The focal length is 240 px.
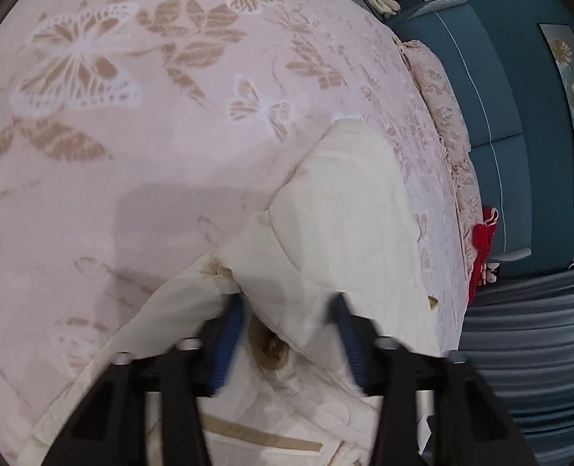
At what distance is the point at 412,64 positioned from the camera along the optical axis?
0.772 metres

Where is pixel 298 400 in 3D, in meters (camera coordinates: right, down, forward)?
(0.008, 0.116, 0.137)

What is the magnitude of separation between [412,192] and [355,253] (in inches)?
13.74

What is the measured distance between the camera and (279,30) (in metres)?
0.197

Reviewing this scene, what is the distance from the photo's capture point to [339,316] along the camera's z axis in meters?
0.106

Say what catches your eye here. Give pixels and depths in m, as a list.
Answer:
- pink butterfly-patterned bed (140, 170): 0.107 m

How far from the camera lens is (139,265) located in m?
0.104

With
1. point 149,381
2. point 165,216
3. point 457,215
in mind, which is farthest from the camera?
point 457,215

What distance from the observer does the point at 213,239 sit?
136 mm

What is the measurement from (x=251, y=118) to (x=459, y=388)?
192 millimetres

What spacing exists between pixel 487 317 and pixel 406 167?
1898mm

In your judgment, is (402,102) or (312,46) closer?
(312,46)

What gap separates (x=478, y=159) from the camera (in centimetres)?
110.7

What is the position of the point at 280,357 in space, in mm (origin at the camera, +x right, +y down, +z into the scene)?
(-4, 73, 127)

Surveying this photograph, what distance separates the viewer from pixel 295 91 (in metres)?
0.203

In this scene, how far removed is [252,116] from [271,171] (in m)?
0.045

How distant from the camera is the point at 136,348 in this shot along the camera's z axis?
0.282 ft

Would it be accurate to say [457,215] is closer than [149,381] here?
No
